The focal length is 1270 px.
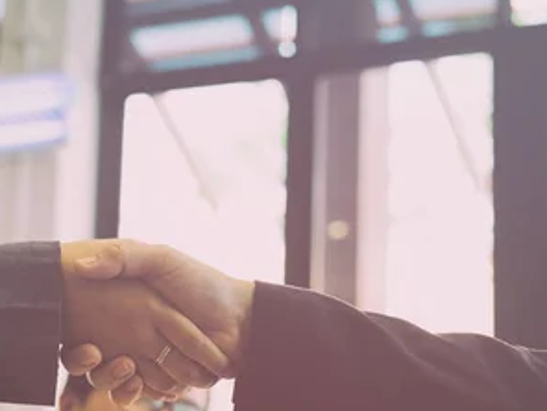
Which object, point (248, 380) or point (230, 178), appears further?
point (230, 178)

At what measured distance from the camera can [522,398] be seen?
1.40m

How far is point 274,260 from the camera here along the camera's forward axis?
3.96 meters

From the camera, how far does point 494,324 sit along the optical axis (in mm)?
3527

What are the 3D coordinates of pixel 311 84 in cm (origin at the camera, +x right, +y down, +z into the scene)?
(12, -39, 405)

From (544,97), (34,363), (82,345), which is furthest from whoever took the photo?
(544,97)

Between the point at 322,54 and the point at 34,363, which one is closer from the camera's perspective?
the point at 34,363

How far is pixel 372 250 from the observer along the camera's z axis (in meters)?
3.98

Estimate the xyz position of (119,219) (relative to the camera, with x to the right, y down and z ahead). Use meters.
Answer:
(-0.52, 0.05, 4.27)

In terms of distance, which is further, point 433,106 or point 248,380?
point 433,106

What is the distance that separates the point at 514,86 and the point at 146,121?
1.31m

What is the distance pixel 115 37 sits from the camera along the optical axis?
4.43 meters

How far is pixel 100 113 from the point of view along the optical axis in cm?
438

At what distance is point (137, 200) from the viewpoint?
4283 millimetres

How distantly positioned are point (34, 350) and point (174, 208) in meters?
2.98

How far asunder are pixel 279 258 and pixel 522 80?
91 cm

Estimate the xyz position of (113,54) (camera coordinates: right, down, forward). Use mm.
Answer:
(-553, -521, 4406)

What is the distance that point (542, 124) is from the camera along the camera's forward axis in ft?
11.9

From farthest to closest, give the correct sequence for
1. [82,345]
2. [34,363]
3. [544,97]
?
[544,97] → [82,345] → [34,363]

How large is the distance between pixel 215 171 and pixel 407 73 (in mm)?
715

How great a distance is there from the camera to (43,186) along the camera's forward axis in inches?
165

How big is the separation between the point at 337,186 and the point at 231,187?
0.34 meters

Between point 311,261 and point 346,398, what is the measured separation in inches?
101
